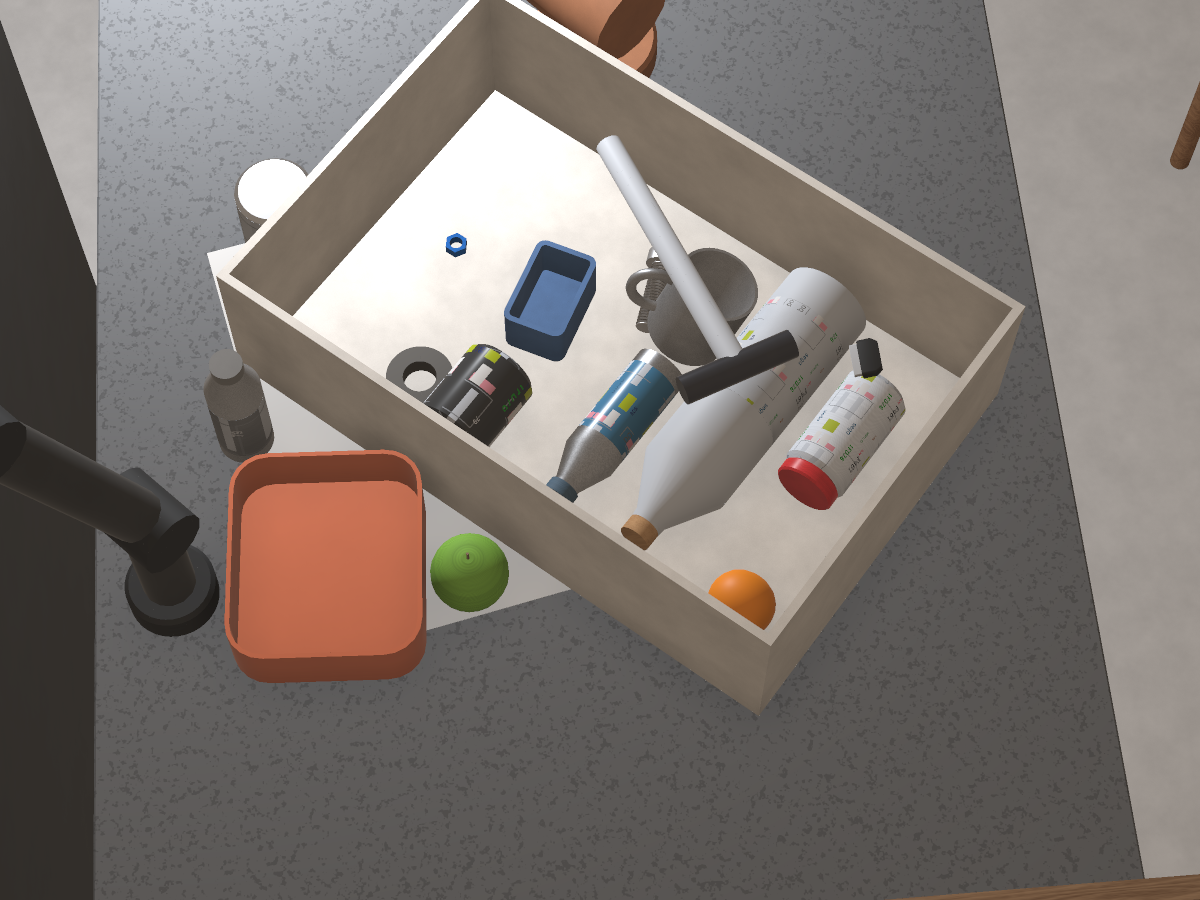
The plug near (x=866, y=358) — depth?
I'd say 2.30 m.
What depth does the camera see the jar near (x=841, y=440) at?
2.27 m, roughly.
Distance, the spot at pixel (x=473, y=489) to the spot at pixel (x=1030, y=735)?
About 0.54 m, straight-line.
